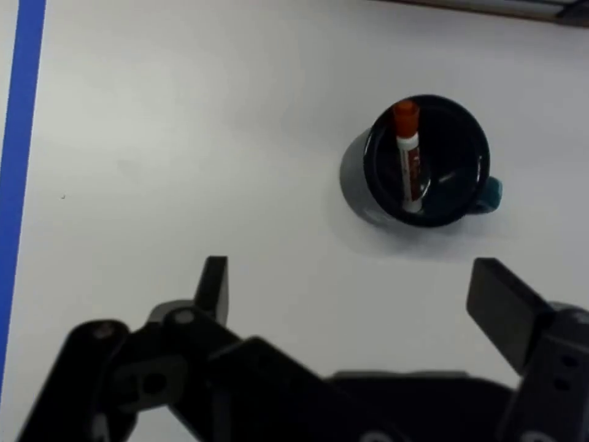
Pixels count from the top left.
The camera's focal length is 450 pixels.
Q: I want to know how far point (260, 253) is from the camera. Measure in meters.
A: around 0.427 meters
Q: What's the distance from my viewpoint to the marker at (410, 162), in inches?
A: around 14.8 inches
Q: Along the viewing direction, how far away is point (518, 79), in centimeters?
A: around 47.6 centimeters
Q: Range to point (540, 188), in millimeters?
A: around 476 millimeters
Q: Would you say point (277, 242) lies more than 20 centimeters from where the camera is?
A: yep
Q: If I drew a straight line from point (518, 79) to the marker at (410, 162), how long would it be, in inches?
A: around 7.5 inches
